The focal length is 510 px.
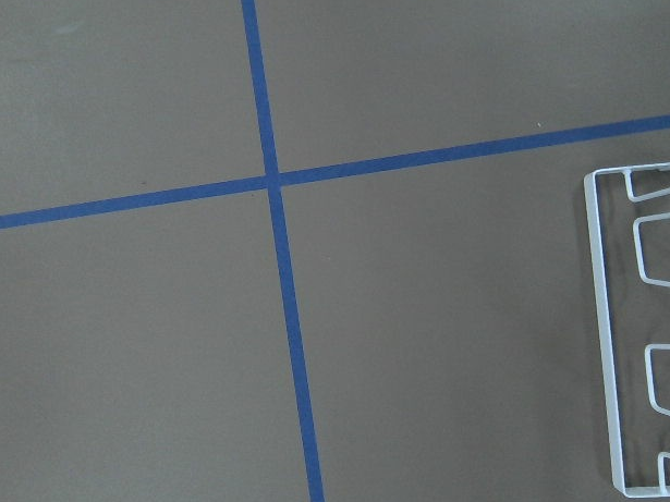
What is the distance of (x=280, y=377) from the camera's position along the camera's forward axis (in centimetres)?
37.6

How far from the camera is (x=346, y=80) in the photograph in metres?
0.385

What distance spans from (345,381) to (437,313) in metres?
0.085

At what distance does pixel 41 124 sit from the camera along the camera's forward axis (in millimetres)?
392

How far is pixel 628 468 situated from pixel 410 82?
0.324m

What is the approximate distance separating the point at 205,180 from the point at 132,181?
57 millimetres

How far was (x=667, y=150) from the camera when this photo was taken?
374 millimetres

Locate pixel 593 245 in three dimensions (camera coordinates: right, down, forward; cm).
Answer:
(18.8, -0.4, 37.0)

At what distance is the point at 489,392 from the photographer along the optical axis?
36.9 centimetres

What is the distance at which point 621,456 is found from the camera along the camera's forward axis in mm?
357

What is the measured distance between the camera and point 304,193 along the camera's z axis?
382 millimetres

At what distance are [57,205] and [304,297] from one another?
205 millimetres

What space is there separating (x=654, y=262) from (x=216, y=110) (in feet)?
1.128

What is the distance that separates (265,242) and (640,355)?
0.286m

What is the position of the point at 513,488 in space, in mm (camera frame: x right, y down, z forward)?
(129, 172, 365)

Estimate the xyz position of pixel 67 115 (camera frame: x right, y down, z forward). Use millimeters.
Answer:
(-209, -105, 392)

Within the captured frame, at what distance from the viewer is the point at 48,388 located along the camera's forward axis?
0.383m

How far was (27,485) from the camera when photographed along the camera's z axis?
14.96 inches
